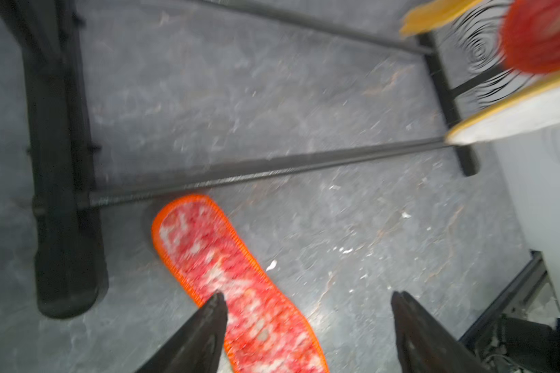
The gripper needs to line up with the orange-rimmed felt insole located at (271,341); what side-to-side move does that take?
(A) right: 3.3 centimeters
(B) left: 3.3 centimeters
(B) left: 3.3 centimeters

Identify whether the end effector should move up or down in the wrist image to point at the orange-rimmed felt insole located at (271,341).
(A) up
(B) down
(B) down

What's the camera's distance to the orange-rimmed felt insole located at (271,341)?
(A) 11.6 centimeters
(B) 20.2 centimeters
(B) 20.2 centimeters

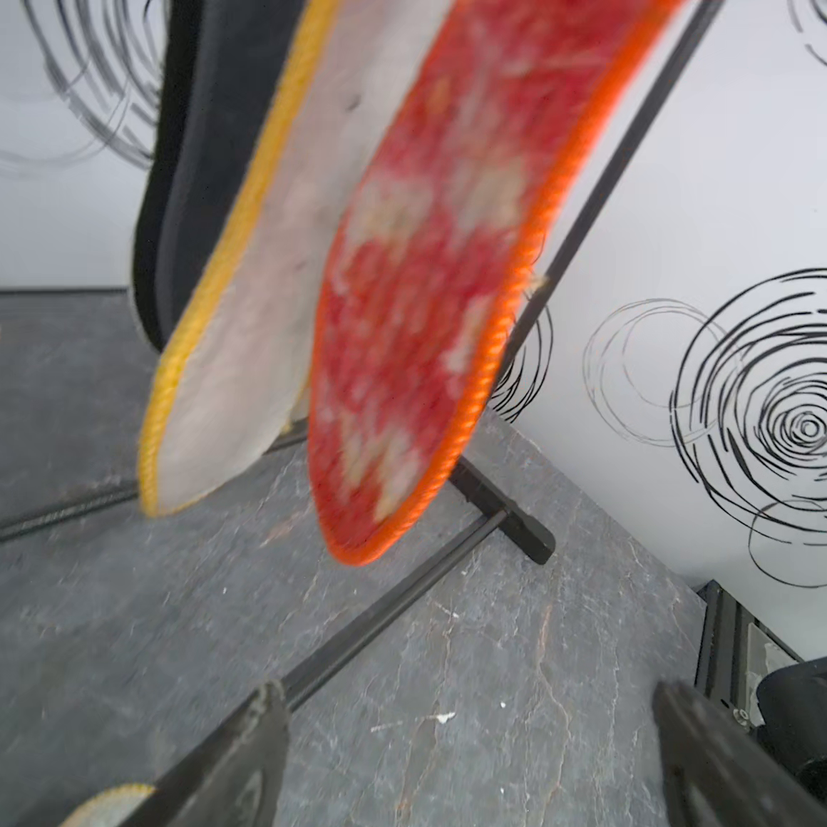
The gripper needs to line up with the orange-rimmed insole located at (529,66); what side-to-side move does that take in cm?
right: 1.2 centimeters

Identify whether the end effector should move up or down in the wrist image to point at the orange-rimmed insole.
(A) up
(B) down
(A) up

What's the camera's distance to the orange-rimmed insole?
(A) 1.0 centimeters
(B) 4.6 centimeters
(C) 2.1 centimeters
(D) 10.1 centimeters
(D) 10.1 centimeters

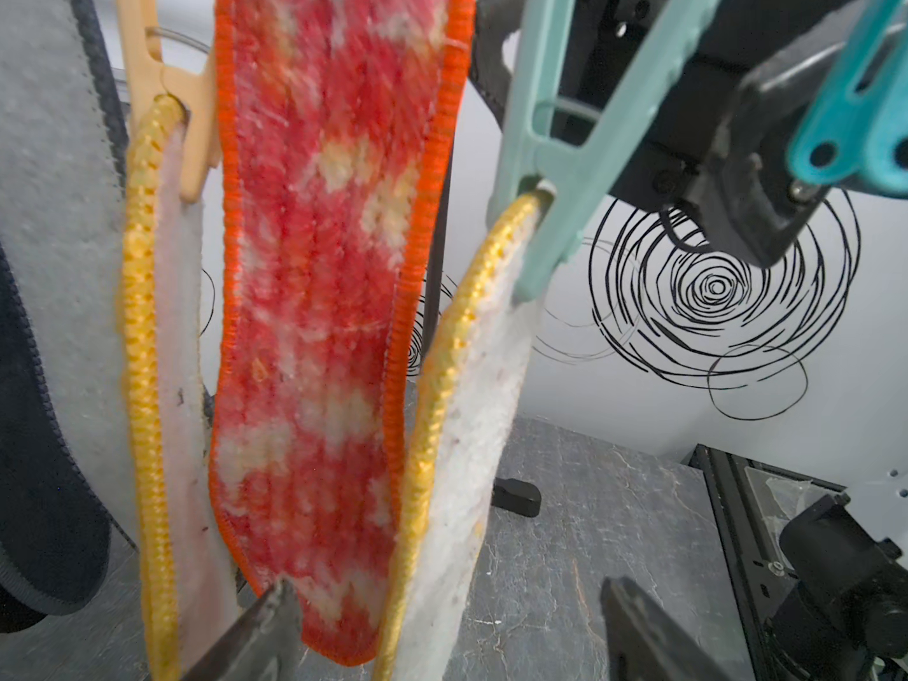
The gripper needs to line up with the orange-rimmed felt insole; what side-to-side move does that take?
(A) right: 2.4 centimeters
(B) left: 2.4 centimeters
(B) left: 2.4 centimeters

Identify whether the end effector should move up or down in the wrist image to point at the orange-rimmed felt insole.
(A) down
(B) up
(B) up

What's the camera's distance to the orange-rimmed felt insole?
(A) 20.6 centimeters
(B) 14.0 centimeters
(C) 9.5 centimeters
(C) 9.5 centimeters

